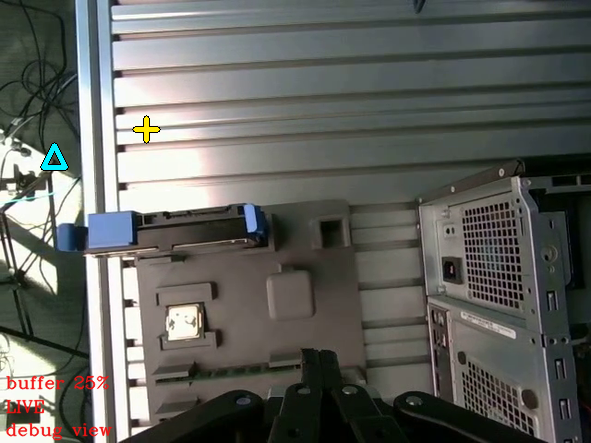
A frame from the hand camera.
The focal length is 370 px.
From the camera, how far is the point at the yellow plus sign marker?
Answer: 37.9cm.
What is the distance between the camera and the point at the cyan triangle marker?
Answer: 118.4cm.
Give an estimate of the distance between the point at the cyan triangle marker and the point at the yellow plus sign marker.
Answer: 103.3cm.
